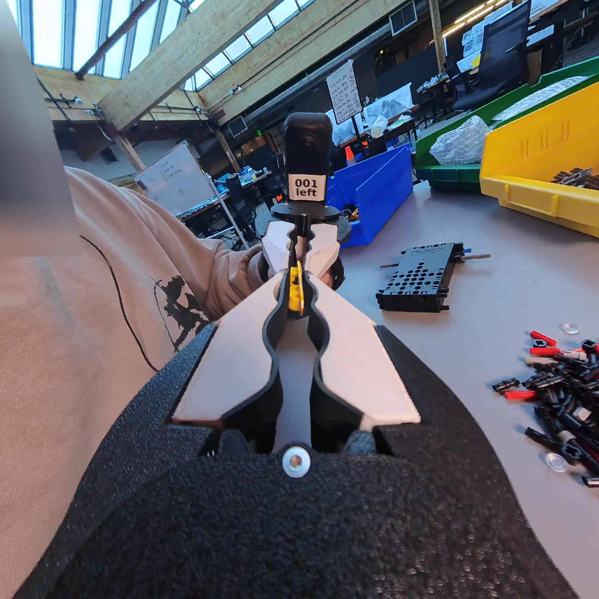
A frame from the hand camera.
depth of pixel (326, 360)
Use centimetres. Use a full sentence.
Judging by eye, pixel (326, 360) is 8.0 centimetres from the camera.

400 centimetres — is pixel (176, 187) closer than that to the camera? Reply YES or NO.
YES

How much is the distance from pixel (32, 488) to pixel (176, 187)? Use centimetres. Use a full sentence.
The Euclidean distance from pixel (32, 488) to pixel (176, 187) measures 342.8 centimetres.

How far is it from pixel (560, 167) over to pixel (178, 155)? Use centimetres. Use a full sentence.
The vector from pixel (560, 167) to pixel (178, 155) has a length of 327.9 centimetres.

